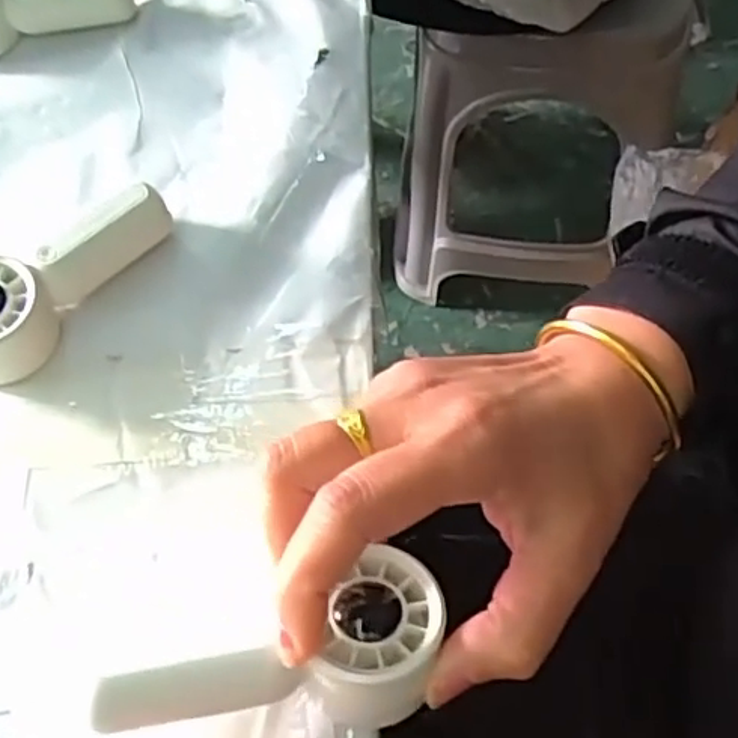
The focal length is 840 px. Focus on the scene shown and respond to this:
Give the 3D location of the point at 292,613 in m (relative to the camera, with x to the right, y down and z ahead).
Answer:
(-0.021, 0.068, 0.241)

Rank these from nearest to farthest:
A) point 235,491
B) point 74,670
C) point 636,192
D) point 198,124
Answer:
point 74,670 < point 235,491 < point 198,124 < point 636,192

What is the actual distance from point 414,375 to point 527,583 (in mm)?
73

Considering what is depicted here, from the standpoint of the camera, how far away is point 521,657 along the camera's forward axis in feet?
0.832

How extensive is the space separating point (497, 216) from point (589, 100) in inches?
17.00

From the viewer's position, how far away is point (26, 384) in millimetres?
356

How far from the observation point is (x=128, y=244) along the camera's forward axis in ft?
1.209

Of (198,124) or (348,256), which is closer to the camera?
(348,256)

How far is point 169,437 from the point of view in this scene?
344 mm

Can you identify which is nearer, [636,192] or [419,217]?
[636,192]

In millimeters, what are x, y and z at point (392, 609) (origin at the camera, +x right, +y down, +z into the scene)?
(7, 74, 266)

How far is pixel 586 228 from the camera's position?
4.345 ft

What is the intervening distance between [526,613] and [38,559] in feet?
0.601

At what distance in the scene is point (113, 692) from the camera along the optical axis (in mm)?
246

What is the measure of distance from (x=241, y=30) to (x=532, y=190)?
0.939 metres

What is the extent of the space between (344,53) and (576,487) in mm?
265

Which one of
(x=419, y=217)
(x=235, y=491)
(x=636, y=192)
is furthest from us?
(x=419, y=217)

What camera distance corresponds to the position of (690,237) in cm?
31.9

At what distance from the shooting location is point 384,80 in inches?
56.91

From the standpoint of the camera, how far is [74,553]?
12.67 inches

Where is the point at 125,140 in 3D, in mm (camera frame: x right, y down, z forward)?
(-122, -114, 414)

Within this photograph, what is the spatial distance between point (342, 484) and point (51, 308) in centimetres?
17.9

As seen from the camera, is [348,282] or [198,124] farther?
[198,124]
